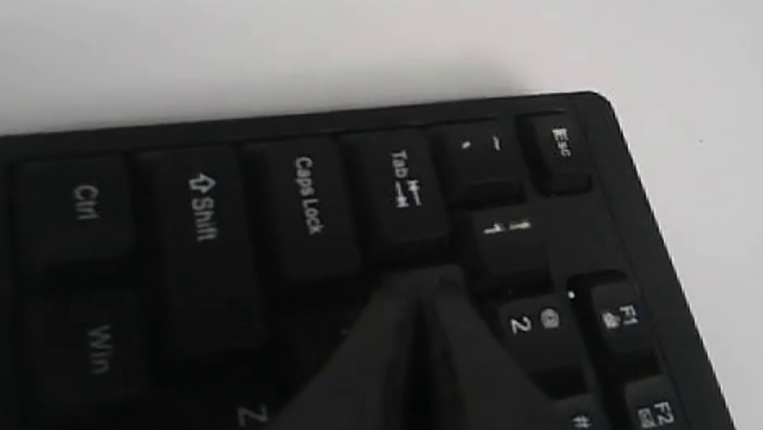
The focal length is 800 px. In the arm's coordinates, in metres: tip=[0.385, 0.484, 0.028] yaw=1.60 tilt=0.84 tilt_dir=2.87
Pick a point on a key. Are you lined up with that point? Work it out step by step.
Key: pixel (200, 225)
Going straight down, the gripper lands at: (346, 416)
Offset right in the image ≈ -0.032 m
Offset up in the image ≈ 0.028 m
Image right, in the arm's axes = (cos(yaw), sin(yaw)) = (cos(1.60), sin(1.60)) = (-0.029, 1.000)
Image up, in the arm's axes = (-sin(yaw), cos(yaw)) = (-1.000, -0.029)
Move = offset right × image right + offset up × image up = -0.032 × (-0.029, 1.000) + 0.028 × (-1.000, -0.029) = (-0.027, -0.033) m
New position = tip + move = (0.385, 0.484) + (-0.027, -0.033) = (0.358, 0.451) m
Length of the move = √((-0.027)² + (-0.033)²) = 0.043 m
Lined up (within 0.02 m)? 0.043 ≥ 0.02, so no
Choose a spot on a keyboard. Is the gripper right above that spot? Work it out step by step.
Keyboard: pixel (124, 297)
Going straight down, the gripper lands at: (346, 416)
Offset right in the image ≈ -0.043 m
Offset up in the image ≈ 0.014 m
Image right, in the arm's axes = (cos(yaw), sin(yaw)) = (cos(1.60), sin(1.60)) = (-0.029, 1.000)
Image up, in the arm's axes = (-sin(yaw), cos(yaw)) = (-1.000, -0.029)
Move = offset right × image right + offset up × image up = -0.043 × (-0.029, 1.000) + 0.014 × (-1.000, -0.029) = (-0.013, -0.043) m
New position = tip + move = (0.385, 0.484) + (-0.013, -0.043) = (0.372, 0.441) m
Length of the move = √((-0.013)² + (-0.043)²) = 0.045 m
Lined up (within 0.02 m)? 0.045 ≥ 0.02, so no
